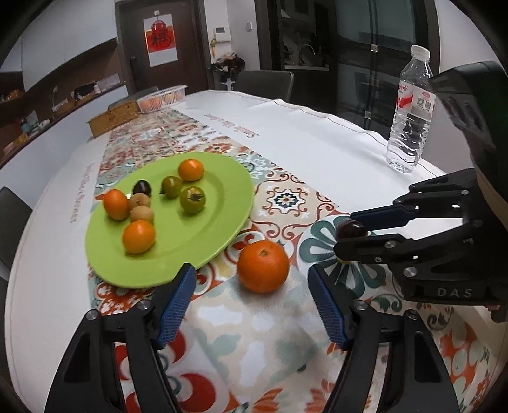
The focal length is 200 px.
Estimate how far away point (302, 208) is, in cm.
20.9
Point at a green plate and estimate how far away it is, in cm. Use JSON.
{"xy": [184, 237], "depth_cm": 18.4}
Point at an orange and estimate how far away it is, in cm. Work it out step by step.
Pixel: (263, 261)
Opposite edges: (237, 266), (289, 266)
Size in the image = 289 - 237 = 52 px
Real size ≈ 3.7 cm
Distance = focal length × real size / size in the image = 200 × 3.7 / 52 = 14.2 cm
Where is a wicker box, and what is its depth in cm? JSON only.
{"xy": [126, 112], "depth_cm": 67.2}
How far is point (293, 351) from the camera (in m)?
0.11
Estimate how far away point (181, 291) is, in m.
0.09
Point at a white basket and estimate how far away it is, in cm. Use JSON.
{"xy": [161, 99], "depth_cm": 69.3}
